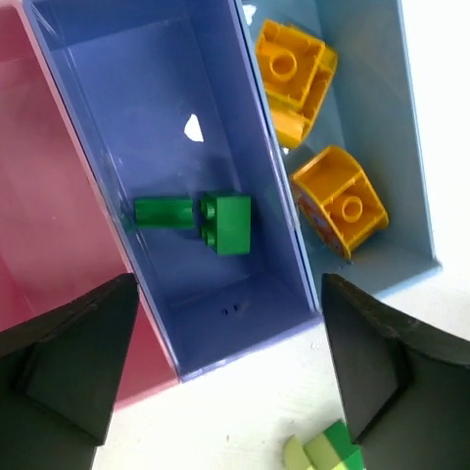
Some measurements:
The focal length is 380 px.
Horizontally in the image, the pink bin near (22, 240) is, relative to the blue bin near (157, 82), to the left.
Along the image's vertical axis, the blue bin near (157, 82) is displaced from the pink bin near (22, 240) in this direction: up.
